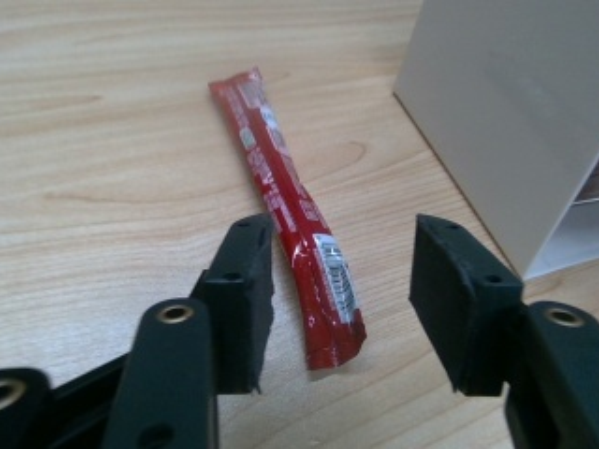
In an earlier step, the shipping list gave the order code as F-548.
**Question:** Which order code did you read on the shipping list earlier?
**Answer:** Order code F-548

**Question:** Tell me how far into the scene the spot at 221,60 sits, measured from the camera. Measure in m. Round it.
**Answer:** Its depth is about 0.23 metres.

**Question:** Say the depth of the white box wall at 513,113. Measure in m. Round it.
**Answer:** Estimated at 0.15 metres.

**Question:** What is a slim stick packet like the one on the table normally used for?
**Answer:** It normally holds a single portion of a product until someone tears it open.

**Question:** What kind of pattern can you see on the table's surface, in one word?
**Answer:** Woodgrain

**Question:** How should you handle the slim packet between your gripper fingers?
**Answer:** Grip it gently around the middle so that it doesn't burst or tear.

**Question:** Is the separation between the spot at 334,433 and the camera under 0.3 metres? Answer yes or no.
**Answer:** yes

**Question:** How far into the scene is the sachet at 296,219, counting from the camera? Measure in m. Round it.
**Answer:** About 0.15 metres.

